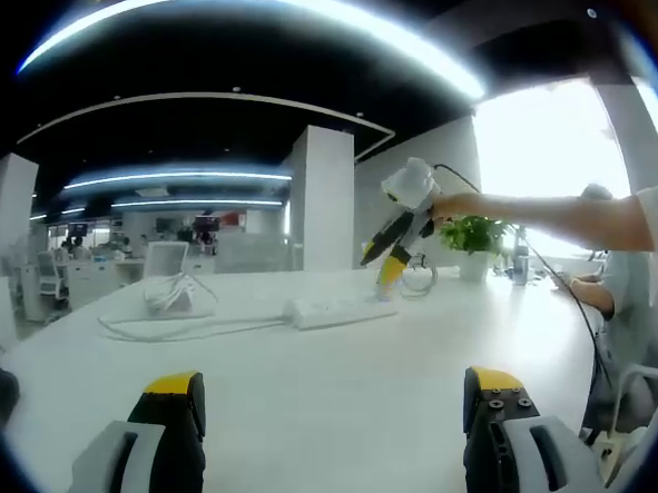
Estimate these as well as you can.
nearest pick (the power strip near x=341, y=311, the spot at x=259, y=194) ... the power strip near x=341, y=311
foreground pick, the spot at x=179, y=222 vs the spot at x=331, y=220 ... the spot at x=331, y=220
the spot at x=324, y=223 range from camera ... 2.92 metres
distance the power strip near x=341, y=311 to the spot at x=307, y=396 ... 0.20 metres
